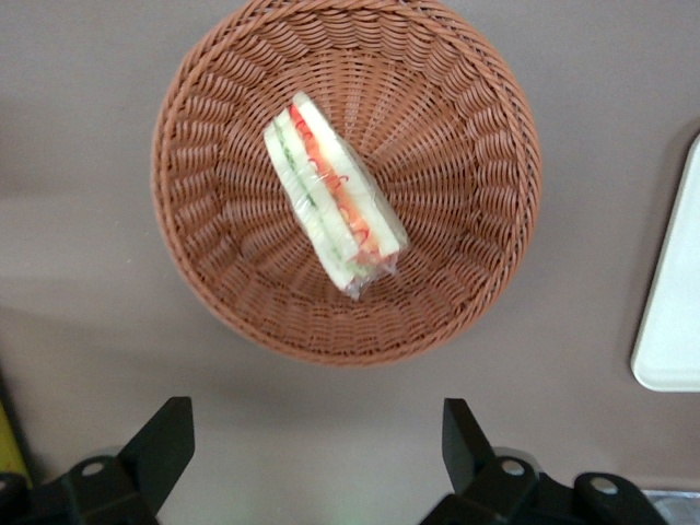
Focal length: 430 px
Input: I'd like the distance from the camera to the spot at pixel <421, 18>. Measure in cm. Tell me briefly.
Output: 26.6 cm.
Input: In this picture, how far from the camera is the spot at pixel <550, 261>? Measure in cm. Tell me briefly.
Output: Maybe 38.7 cm.
Input: What's the distance to the spot at pixel <581, 82> from the camera position? Measure in cm. Answer in a sentence.
Output: That's 33.0 cm.
Input: Under 77 cm from the camera, the spot at pixel <563, 197>? (Y/N)
Output: Y
Input: What depth does the camera see the spot at pixel <50, 361> at? Measure in cm. Tell me briefly.
Output: Around 45.6 cm.
Input: Report the depth value at the spot at pixel <529, 400>. Measure in cm. Answer in a sentence.
Output: It's 44.8 cm away.
Input: So how far away from us is the spot at pixel <104, 222> in this picture? Measure in cm. Tell me briefly.
Output: About 39.2 cm from the camera.
Input: Could you work out the distance between the spot at pixel <104, 222> and the spot at pixel <550, 261>? Measure in cm. Answer in a sentence.
Output: They're about 41.4 cm apart.
